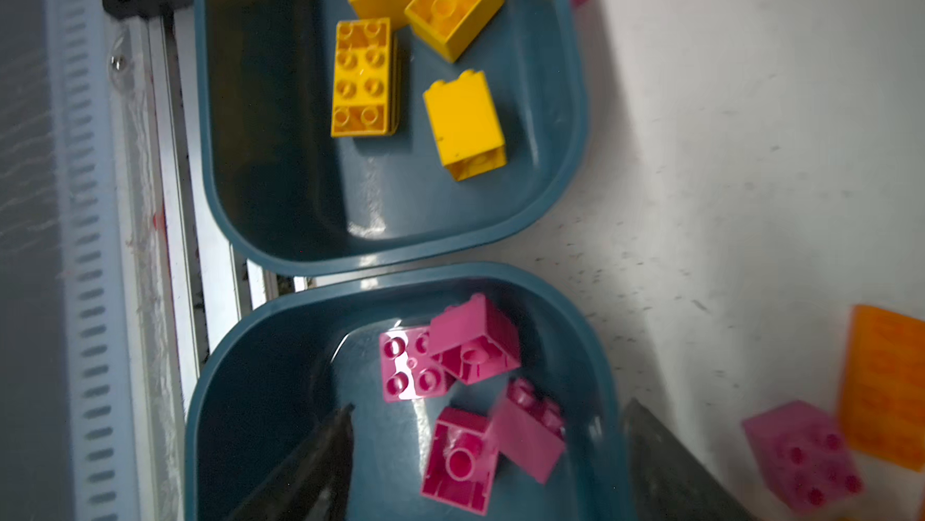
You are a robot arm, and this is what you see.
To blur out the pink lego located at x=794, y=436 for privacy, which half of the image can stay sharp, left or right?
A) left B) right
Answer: A
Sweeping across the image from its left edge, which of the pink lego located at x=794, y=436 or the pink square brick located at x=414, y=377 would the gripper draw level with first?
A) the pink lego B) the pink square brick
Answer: B
